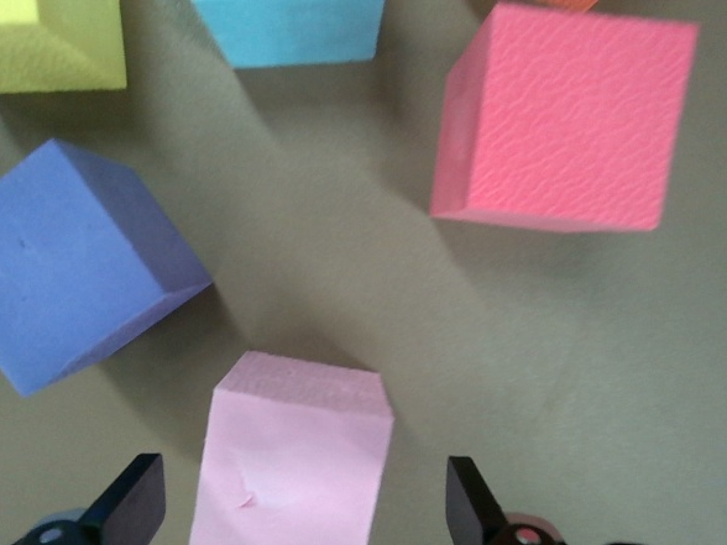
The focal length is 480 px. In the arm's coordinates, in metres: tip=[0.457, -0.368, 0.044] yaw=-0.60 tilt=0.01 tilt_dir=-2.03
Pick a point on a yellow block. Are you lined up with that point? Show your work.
Yellow block: at (0, 46)
Going straight down, the gripper lands at: (305, 482)
Offset right in the picture: about -0.096 m
Offset up in the picture: about 0.148 m
Picture right, in the arm's axes = (cos(yaw), sin(yaw)) = (cos(-0.60), sin(-0.60)) = (0.825, -0.565)
Picture up, in the arm's axes = (-sin(yaw), cos(yaw)) = (0.565, 0.825)
Move = offset right * picture right + offset up * picture up = -0.096 * (0.825, -0.565) + 0.148 * (0.565, 0.825) = (0.004, 0.176) m
Target = tip + move = (0.457, -0.368) + (0.004, 0.176) = (0.461, -0.192) m
Length of the move = sqrt(0.004^2 + 0.176^2) = 0.176 m
Lined up (within 0.02 m)? 0.176 >= 0.02, so no
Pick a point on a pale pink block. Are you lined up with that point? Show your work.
Pale pink block: at (299, 431)
Going straight down, the gripper lands at: (305, 482)
Offset right in the picture: about -0.001 m
Offset up in the picture: about 0.020 m
Picture right, in the arm's axes = (cos(yaw), sin(yaw)) = (cos(-0.60), sin(-0.60)) = (0.825, -0.565)
Picture up, in the arm's axes = (-sin(yaw), cos(yaw)) = (0.565, 0.825)
Move = offset right * picture right + offset up * picture up = -0.001 * (0.825, -0.565) + 0.020 * (0.565, 0.825) = (0.010, 0.017) m
Target = tip + move = (0.457, -0.368) + (0.010, 0.017) = (0.467, -0.351) m
Length of the move = sqrt(0.010^2 + 0.017^2) = 0.01972 m
Lined up (within 0.02 m)? 0.01972 < 0.02, so yes
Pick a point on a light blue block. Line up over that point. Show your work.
Light blue block: at (63, 262)
Going straight down, the gripper lands at: (305, 482)
Offset right in the picture: about -0.074 m
Offset up in the picture: about 0.076 m
Picture right, in the arm's axes = (cos(yaw), sin(yaw)) = (cos(-0.60), sin(-0.60)) = (0.825, -0.565)
Picture up, in the arm's axes = (-sin(yaw), cos(yaw)) = (0.565, 0.825)
Move = offset right * picture right + offset up * picture up = -0.074 * (0.825, -0.565) + 0.076 * (0.565, 0.825) = (-0.018, 0.105) m
Target = tip + move = (0.457, -0.368) + (-0.018, 0.105) = (0.439, -0.263) m
Length of the move = sqrt((-0.018)^2 + 0.105^2) = 0.107 m
Already lined up (within 0.02 m)? 0.107 >= 0.02, so no
